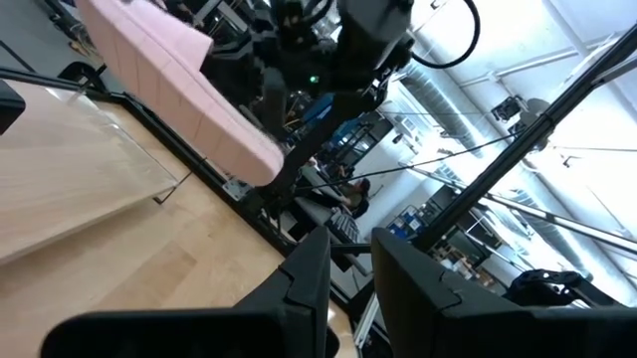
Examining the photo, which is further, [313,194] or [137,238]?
[313,194]

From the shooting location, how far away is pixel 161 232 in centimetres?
46.8

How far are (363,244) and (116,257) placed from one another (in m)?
0.572

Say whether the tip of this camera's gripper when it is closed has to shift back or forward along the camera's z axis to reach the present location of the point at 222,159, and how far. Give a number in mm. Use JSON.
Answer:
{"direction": "forward", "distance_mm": 229}

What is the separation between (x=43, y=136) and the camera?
1.172 feet

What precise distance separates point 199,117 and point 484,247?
544.2 centimetres

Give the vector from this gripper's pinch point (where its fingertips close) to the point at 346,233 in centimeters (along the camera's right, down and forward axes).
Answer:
(8.5, 16.4, 106.8)

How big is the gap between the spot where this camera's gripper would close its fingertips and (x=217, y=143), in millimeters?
248

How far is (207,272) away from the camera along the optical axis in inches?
18.81

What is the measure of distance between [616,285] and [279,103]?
6.079 meters

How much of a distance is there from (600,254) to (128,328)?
6.057 m

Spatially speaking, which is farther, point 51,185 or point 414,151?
point 414,151

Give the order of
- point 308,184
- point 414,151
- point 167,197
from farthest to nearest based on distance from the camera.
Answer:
point 414,151, point 308,184, point 167,197

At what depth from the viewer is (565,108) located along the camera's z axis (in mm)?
747

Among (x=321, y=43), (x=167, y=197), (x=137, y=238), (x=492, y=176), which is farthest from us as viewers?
(x=492, y=176)

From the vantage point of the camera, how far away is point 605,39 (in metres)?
2.536

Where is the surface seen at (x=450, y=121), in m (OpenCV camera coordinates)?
(1.821, -0.861, 4.521)

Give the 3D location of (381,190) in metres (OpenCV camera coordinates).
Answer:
(0.896, 0.109, 4.762)

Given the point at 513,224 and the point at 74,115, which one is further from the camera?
the point at 513,224

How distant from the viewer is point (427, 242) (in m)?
0.802

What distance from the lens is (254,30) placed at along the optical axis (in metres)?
0.361

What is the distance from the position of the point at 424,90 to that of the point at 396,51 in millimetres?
4568

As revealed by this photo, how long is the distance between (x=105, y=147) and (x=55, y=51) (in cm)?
325.0

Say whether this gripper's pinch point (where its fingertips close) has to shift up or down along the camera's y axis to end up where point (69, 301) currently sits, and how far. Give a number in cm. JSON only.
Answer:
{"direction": "down", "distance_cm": 8.5}

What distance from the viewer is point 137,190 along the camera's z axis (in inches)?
16.61

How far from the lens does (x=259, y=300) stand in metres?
0.061

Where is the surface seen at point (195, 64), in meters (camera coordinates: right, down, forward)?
(-0.125, -0.119, 0.321)
